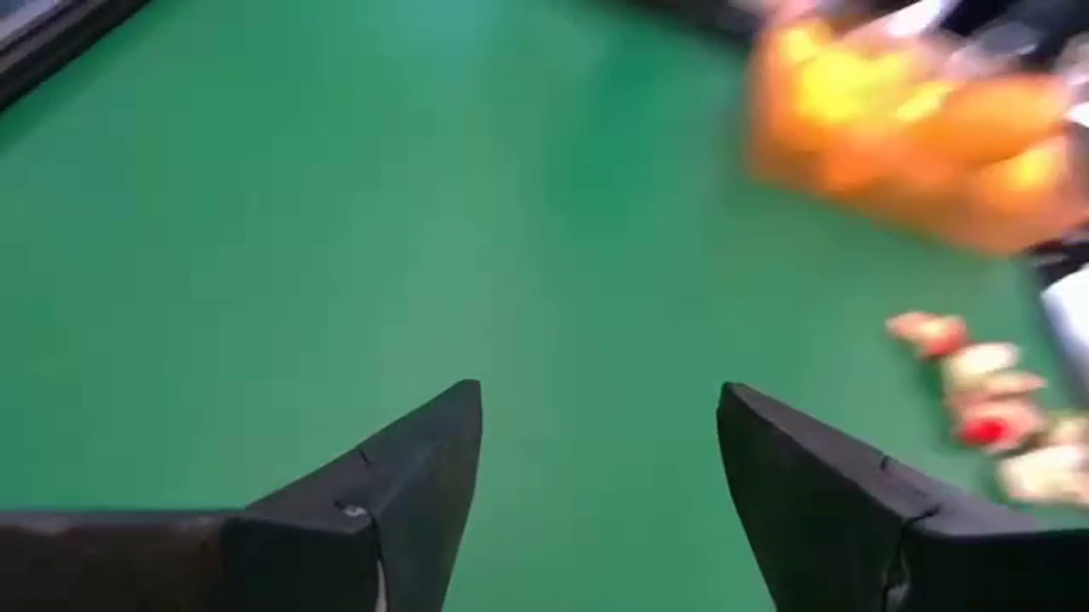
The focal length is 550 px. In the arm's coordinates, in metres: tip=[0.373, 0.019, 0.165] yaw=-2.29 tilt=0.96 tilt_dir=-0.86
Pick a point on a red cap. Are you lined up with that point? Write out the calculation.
Red cap: at (984, 430)
Where the gripper would land if lowered straight down: (496, 564)
Gap right in the picture ≈ 0.290 m
Gap up in the picture ≈ 0.081 m
Picture right, in the arm's axes = (cos(yaw), sin(yaw)) = (cos(-2.29), sin(-2.29)) = (-0.659, -0.752)
Picture up, in the arm's axes = (-sin(yaw), cos(yaw)) = (0.752, -0.659)
Move = gap right · picture right + gap up · picture up = 0.290 · (-0.659, -0.752) + 0.081 · (0.752, -0.659) = (-0.130, -0.271) m
Target = tip + move = (0.373, 0.019) + (-0.130, -0.271) = (0.243, -0.252) m
Distance to move = √((-0.130)² + (-0.271)²) = 0.301 m
Lined up (within 0.02 m)? 0.301 ≥ 0.02, so no
